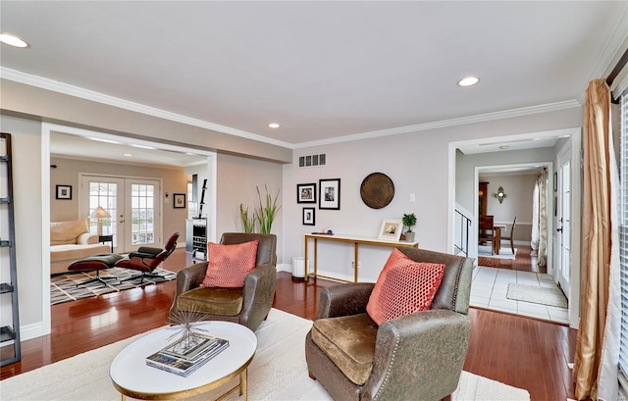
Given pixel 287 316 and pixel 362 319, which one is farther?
pixel 287 316

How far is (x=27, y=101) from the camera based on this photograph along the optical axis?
247 centimetres

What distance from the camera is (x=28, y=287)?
2.71 metres

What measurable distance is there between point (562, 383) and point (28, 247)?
460 cm

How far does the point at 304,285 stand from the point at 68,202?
5878mm

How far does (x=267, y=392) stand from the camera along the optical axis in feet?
6.34

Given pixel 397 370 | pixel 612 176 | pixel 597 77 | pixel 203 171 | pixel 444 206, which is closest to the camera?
pixel 397 370

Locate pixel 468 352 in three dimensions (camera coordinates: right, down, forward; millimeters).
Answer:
(1346, 1325, 2508)

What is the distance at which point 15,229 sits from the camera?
261 cm

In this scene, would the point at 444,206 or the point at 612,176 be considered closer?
the point at 612,176

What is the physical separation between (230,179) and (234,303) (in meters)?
2.53

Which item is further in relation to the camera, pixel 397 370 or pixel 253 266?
pixel 253 266

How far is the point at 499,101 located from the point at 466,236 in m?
3.78

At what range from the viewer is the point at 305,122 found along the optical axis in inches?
151

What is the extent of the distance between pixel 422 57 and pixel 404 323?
183 cm

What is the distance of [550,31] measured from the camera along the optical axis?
70.8 inches

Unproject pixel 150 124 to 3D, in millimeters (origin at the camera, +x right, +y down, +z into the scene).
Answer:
(-1869, -876, 3295)

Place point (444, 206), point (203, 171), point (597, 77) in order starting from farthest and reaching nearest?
point (203, 171) > point (444, 206) > point (597, 77)

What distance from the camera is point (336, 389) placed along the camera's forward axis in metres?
1.68

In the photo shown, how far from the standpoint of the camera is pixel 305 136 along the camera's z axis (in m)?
4.65

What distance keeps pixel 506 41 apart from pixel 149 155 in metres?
6.33

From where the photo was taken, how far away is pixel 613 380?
1792mm

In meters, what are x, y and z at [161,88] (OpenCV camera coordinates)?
(-1.44, -1.05, 2.71)
